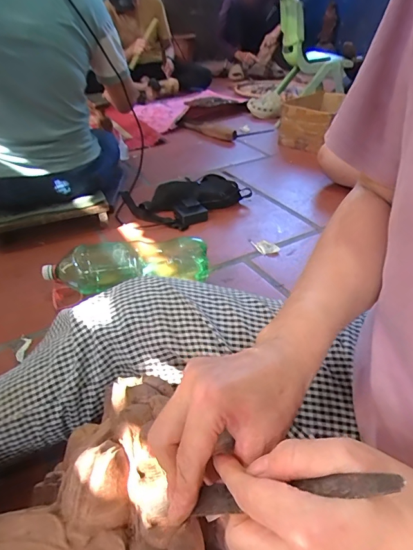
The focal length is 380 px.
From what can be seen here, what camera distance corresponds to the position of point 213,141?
5.257 feet

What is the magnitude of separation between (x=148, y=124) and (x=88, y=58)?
75.7cm

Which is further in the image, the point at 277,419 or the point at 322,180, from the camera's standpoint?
the point at 322,180

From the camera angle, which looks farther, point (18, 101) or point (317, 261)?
point (18, 101)

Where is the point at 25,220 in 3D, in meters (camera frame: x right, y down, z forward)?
(-0.429, -0.129, 0.896)

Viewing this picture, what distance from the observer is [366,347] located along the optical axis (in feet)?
1.26

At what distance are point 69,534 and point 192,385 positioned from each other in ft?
0.46

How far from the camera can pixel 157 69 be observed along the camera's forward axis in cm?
232.0

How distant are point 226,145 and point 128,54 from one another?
100.7 cm

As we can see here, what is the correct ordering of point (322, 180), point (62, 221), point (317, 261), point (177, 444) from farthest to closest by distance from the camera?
point (322, 180), point (62, 221), point (317, 261), point (177, 444)

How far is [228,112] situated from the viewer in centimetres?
197.0

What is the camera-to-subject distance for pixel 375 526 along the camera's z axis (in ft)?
0.58

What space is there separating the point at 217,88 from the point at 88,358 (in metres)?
2.44

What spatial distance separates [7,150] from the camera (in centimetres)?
83.2

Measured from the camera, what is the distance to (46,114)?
32.23 inches

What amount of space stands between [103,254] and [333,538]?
0.68m

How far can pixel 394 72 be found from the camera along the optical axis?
0.28 m

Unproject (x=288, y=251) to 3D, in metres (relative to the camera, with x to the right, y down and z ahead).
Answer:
(0.203, -0.058, 0.937)

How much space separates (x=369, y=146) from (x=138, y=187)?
3.068 ft

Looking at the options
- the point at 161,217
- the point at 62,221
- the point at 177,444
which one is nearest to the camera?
the point at 177,444

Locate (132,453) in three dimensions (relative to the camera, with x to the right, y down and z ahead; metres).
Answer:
(-0.057, 0.138, 0.292)

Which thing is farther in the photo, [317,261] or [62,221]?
[62,221]

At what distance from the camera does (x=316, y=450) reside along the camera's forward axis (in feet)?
0.68
